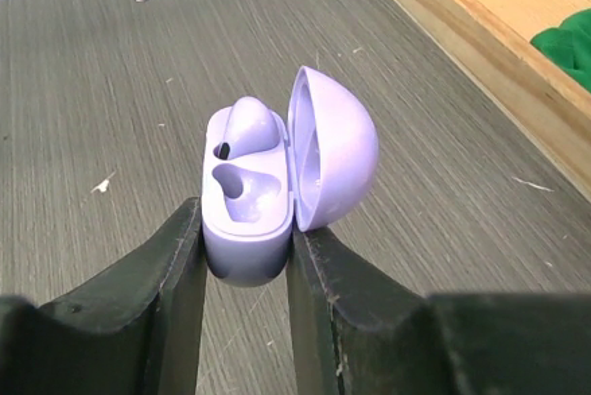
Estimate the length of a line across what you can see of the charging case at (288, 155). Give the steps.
Real size ≈ 4.4 cm
Edge pixels: (203, 231), (355, 97)
Apparent size = √((355 − 203)² + (231 − 97)²) = 203 px
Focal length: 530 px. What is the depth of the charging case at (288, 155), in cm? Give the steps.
Distance = focal length × real size / apparent size = 530 × 4.4 / 203 = 11.5 cm
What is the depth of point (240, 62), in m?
0.47
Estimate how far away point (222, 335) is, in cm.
29.1
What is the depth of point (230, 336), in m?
0.29
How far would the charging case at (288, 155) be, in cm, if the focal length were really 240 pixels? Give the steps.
Distance = focal length × real size / apparent size = 240 × 4.4 / 203 = 5.2 cm
